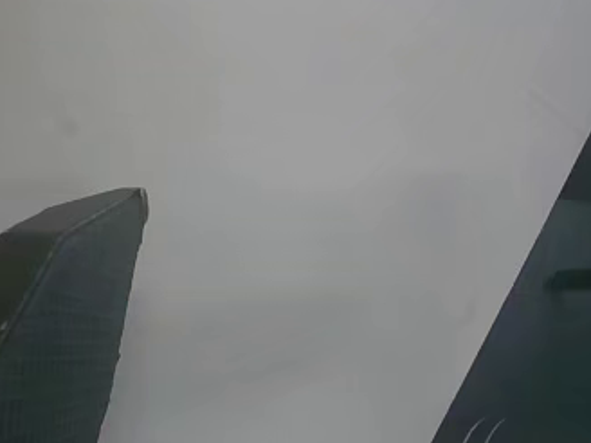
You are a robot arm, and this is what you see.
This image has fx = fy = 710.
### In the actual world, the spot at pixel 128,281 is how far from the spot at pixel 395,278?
71 millimetres

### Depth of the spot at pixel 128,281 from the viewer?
97 millimetres

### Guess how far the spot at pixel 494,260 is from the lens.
161 millimetres

